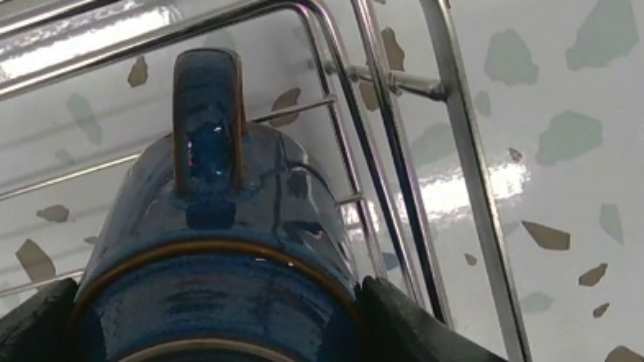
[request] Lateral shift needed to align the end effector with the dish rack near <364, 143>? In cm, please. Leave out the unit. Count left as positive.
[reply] -4.2
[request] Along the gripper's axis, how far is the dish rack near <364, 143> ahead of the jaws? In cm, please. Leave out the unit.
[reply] 6.5
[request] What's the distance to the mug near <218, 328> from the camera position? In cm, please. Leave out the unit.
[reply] 10.5
